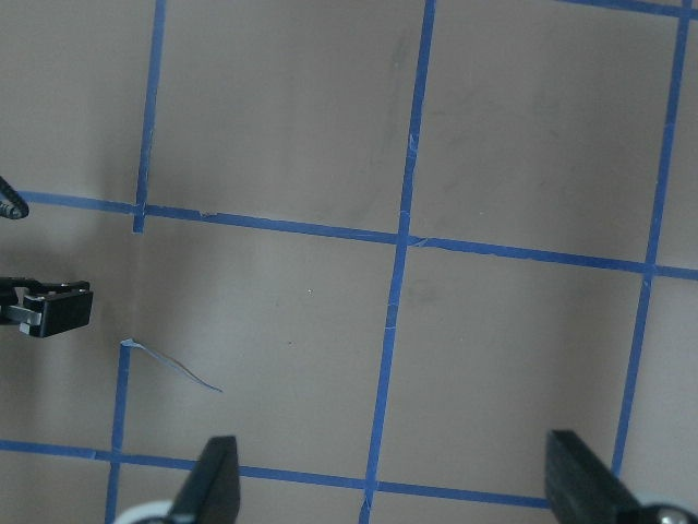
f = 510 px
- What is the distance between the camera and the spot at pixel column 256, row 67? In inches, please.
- Roughly 18.2 in
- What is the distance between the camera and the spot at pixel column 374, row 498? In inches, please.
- Roughly 19.4 in
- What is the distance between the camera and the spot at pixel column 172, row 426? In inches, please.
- Roughly 19.1 in
